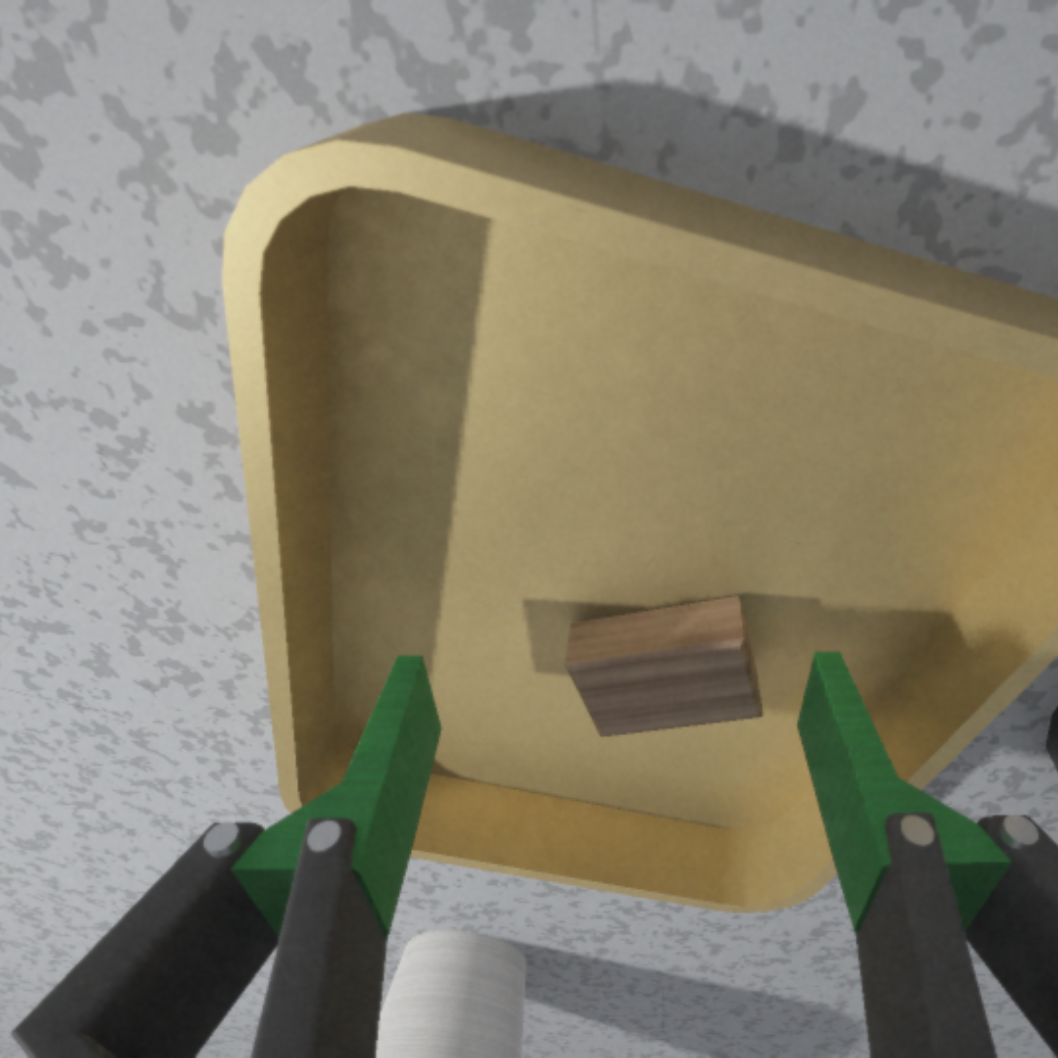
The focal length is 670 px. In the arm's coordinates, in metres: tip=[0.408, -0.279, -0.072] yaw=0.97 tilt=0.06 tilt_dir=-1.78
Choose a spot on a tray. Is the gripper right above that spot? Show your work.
Tray: pixel (659, 473)
Where the gripper would land: (619, 683)
Error right in the picture ≈ 0.007 m
Error up in the picture ≈ 0.043 m
Picture right, in the arm's axes = (cos(yaw), sin(yaw)) = (cos(0.97), sin(0.97)) = (0.565, 0.825)
Picture up, in the arm's axes = (-sin(yaw), cos(yaw)) = (-0.825, 0.565)
Move = error right * picture right + error up * picture up = 0.007 * (0.565, 0.825) + 0.043 * (-0.825, 0.565) = (-0.032, 0.030) m
New position = tip + move = (0.408, -0.279) + (-0.032, 0.030) = (0.376, -0.249) m
Length of the move = sqrt((-0.032)^2 + 0.030^2) = 0.044 m
Lined up (within 0.02 m)? 0.044 >= 0.02, so no
